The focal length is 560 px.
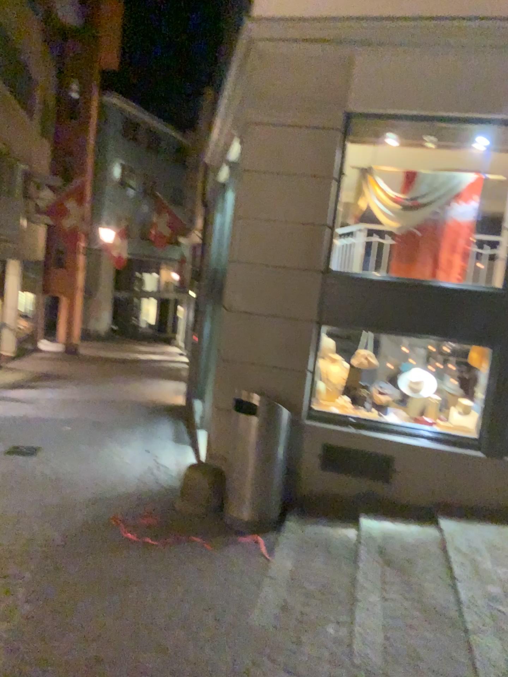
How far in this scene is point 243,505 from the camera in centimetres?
474

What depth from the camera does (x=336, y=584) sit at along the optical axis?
12.2 feet

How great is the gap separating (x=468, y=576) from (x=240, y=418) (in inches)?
82.7

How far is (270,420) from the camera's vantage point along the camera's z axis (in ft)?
15.6

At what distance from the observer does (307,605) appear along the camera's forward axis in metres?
3.41

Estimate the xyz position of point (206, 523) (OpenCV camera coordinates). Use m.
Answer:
(-0.39, 1.62, 4.72)

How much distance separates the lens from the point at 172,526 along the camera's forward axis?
4.64 meters

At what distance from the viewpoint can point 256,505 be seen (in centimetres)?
473

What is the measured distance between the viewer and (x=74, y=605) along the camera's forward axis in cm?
335

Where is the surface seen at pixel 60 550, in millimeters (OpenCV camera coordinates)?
(-1409, 1607, 4117)

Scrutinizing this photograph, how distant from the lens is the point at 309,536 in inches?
180

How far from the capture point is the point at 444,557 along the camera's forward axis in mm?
4109

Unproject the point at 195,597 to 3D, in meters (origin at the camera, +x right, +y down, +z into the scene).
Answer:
(-0.36, 1.66, 3.50)

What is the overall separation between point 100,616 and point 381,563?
1.97 m
